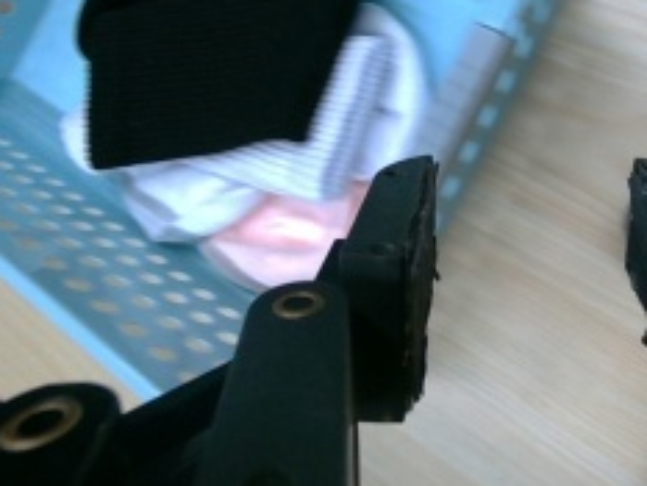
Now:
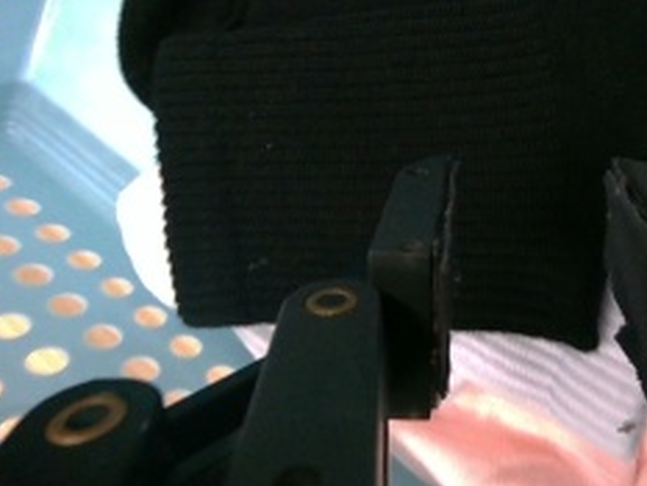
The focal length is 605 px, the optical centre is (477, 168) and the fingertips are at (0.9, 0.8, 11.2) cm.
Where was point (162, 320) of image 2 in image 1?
[80, 200]
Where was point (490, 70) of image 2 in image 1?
[262, 20]
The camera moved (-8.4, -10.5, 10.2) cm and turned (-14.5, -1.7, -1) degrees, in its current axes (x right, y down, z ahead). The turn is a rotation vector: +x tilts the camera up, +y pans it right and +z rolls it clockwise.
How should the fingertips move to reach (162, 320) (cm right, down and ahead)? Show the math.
Match in image 1: (80, 200)
Lens distortion: small
With the camera's turn undone = (80, 200) rotated by (14.5, 1.7, 1) degrees = (98, 39)
Disparity in y = 39 - 320 = -281 px
Pixels from centre = 39 - 168 = -129 px
Depth = (focal length * move down - pixels from centre * move ahead) / disparity = (605 * (-10.5) - (-129) * 10.2) / (-281) = (-6352.5 - (-1315.8)) / (-281) = -5036.7 / (-281) = 17.9 cm
Right of the camera = (x - centre x) * depth / focal length = (162 - 477) * 17.9 / 605 = -9.3 cm
Down from the camera = (y - centre y) * depth / focal length = (320 - 168) * 17.9 / 605 = 4.5 cm
Offset = (right, down, depth) - fingertips = (-9.3, 4.5, 17.9) - (0.9, 0.8, 11.2) = (-10.2, 3.7, 6.7) cm
Is that point where the fingertips would close? no
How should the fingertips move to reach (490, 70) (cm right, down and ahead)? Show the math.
Match in image 1: (262, 20)
Lens distortion: small
With the camera's turn undone = (262, 20) rotated by (14.5, 1.7, 1) degrees = (265, -158)
Disparity in y = -158 - 70 = -228 px
Pixels from centre = -158 - 168 = -326 px
Depth = (focal length * move down - pixels from centre * move ahead) / disparity = (605 * (-10.5) - (-326) * 10.2) / (-228) = (-6352.5 - (-3325.2)) / (-228) = -3027.3 / (-228) = 13.3 cm
Right of the camera = (x - centre x) * depth / focal length = (490 - 477) * 13.3 / 605 = 0.3 cm
Down from the camera = (y - centre y) * depth / focal length = (70 - 168) * 13.3 / 605 = -2.2 cm
Offset = (right, down, depth) - fingertips = (0.3, -2.2, 13.3) - (0.9, 0.8, 11.2) = (-0.6, -3.0, 2.1) cm
Is that point where the fingertips would close? no
